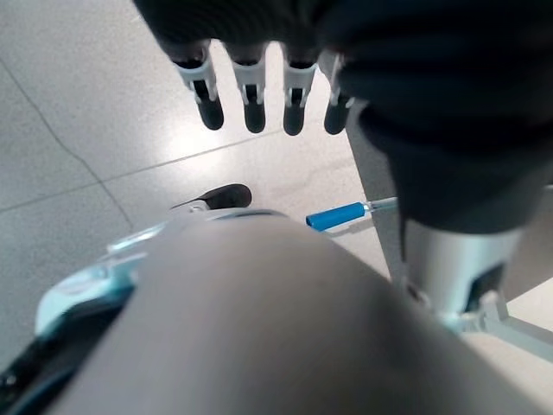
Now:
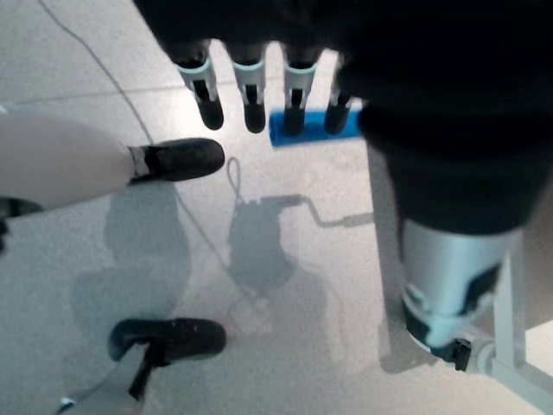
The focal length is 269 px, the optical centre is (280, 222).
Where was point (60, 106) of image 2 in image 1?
[131, 189]
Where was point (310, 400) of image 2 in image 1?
hidden
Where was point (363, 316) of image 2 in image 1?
hidden
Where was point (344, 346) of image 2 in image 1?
hidden
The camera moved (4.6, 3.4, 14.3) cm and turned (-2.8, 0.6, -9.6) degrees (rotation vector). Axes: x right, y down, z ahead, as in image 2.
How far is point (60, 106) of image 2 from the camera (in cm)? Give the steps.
In image 1: (131, 189)
Lens distortion: small
With the camera's turn undone = (131, 189) rotated by (2.8, -0.6, 9.6) degrees = (135, 150)
Shift in x = 135 - 60 = 75 px
Pixels from centre = 135 - 280 = -145 px
Depth = (focal length * move right - pixels from centre * move ahead) / shift = (269 * 4.6 - (-145) * 14.3) / 75 = (1237.4 - (-2073.5)) / 75 = 3310.9 / 75 = 44.1 cm
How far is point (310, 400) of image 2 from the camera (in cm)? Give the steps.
In image 1: hidden, so can't triangulate
Depth by eye ~ 57.4 cm
